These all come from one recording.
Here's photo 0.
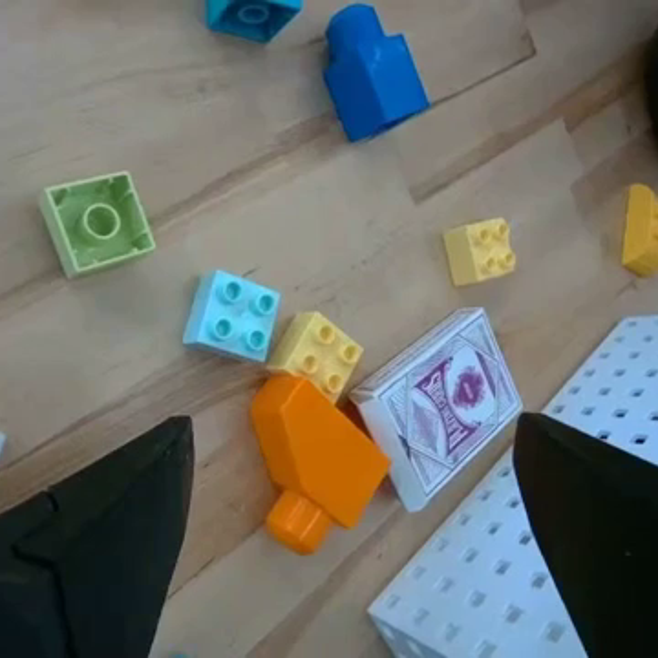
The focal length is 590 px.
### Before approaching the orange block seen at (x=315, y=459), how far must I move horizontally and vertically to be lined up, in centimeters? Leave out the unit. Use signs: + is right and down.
(-0.6, 8.0)

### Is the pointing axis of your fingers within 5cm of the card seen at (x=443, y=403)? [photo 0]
No.

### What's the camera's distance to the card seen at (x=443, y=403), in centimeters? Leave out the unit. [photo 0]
30.7

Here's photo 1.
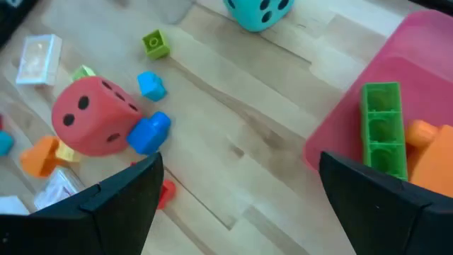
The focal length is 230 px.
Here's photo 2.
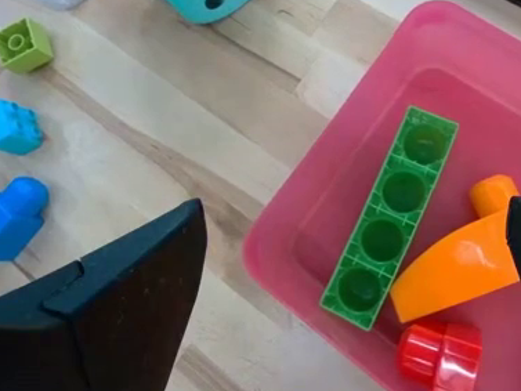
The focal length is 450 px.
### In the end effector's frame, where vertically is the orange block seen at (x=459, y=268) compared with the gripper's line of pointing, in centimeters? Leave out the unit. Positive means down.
9.2

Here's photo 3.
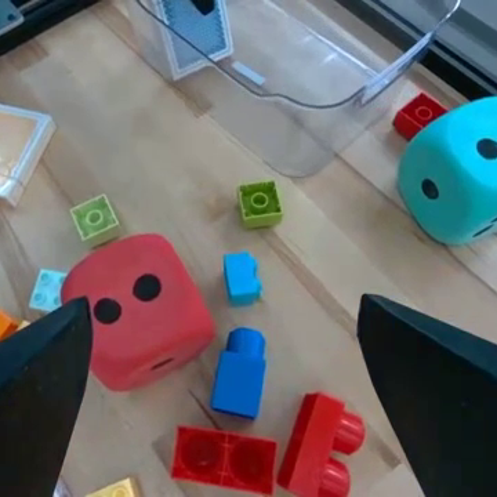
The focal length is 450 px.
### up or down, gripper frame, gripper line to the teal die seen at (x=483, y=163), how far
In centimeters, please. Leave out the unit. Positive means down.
-0.3

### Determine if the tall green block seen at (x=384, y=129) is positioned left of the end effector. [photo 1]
No.

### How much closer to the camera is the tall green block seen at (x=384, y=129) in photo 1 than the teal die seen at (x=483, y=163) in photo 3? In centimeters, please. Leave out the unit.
5.9

